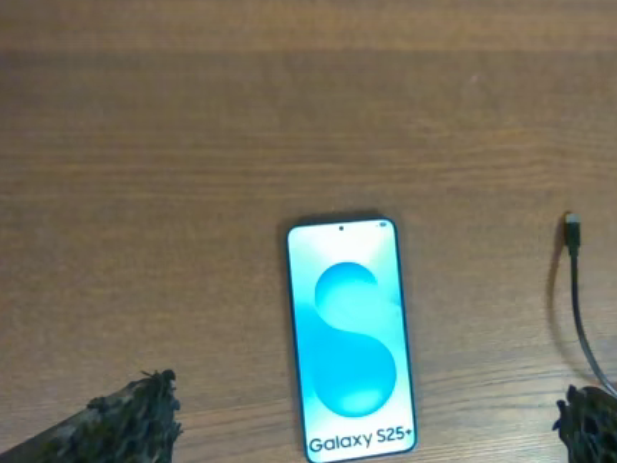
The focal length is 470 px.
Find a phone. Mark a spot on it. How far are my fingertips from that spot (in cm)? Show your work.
Where the fingertips would meet: at (373, 407), depth ≈ 9.5 cm
Phone: at (344, 255), depth ≈ 31.2 cm
Ahead = object depth − fingertip depth = 31.2 − 9.5 = 21.7 cm
Right of the fingertips ≈ -2.2 cm
Down from the fingertips ≈ -2.5 cm
Distance = √(ahead² + right² + down²) = √(21.7² + (-2.2)² + (-2.5)²) = 22.0 cm
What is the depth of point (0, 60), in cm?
29.7
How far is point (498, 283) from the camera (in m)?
0.338
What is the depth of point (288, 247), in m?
0.308
